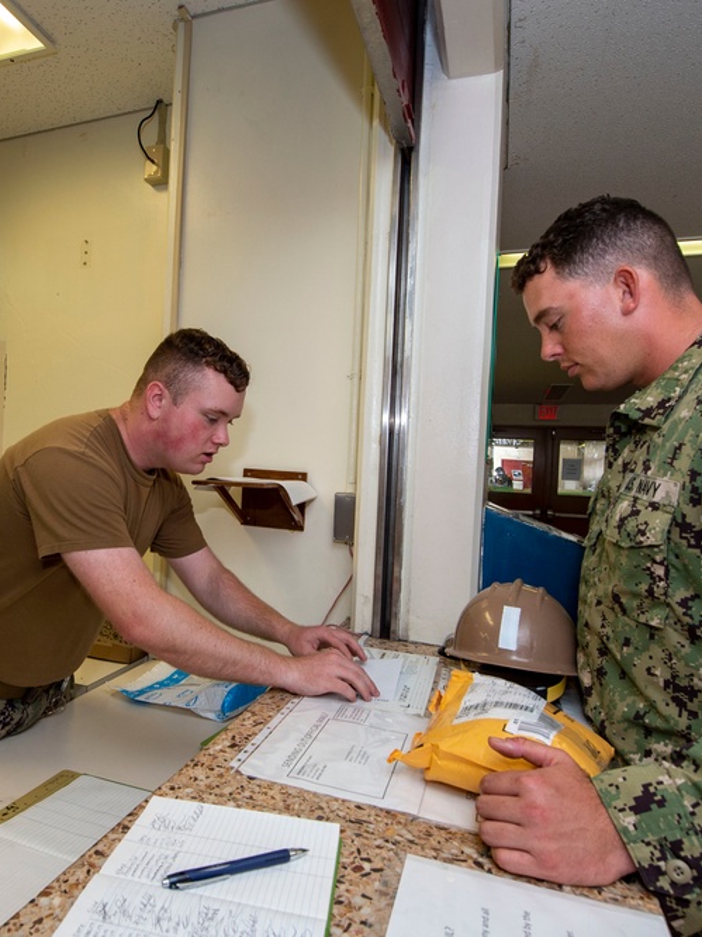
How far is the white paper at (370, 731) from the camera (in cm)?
81.3
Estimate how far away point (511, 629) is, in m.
1.096
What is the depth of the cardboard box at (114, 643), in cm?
200.0
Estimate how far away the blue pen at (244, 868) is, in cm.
55.2
